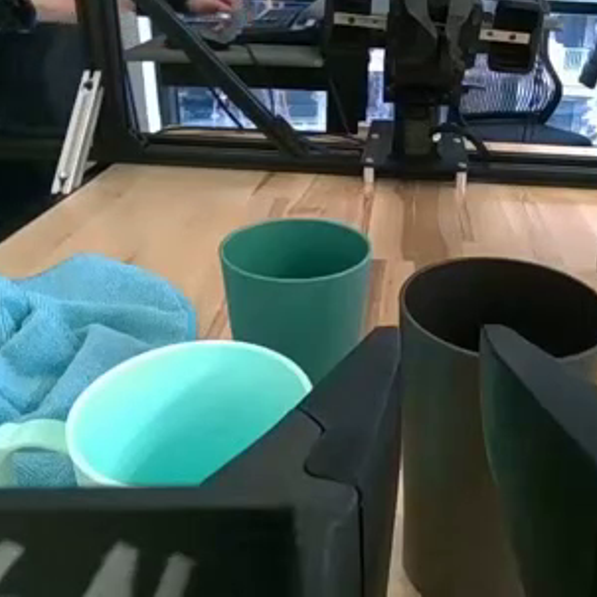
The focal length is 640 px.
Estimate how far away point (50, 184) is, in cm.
72.5
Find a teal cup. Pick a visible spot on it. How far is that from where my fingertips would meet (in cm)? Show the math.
Where the fingertips would meet: at (446, 353), depth ≈ 10.9 cm
Teal cup: at (291, 259), depth ≈ 37.5 cm
Ahead = object depth - fingertip depth = 37.5 - 10.9 = 26.6 cm
Right of the fingertips ≈ -6.5 cm
Down from the fingertips ≈ -0.9 cm
Total distance = √(ahead² + right² + down²) = √(26.6² + (-6.5)² + (-0.9)²) = 27.4 cm
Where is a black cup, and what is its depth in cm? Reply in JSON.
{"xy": [467, 293], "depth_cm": 26.6}
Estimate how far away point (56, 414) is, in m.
0.332
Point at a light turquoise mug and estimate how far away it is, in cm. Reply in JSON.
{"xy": [178, 410], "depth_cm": 27.1}
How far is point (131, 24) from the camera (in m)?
0.757
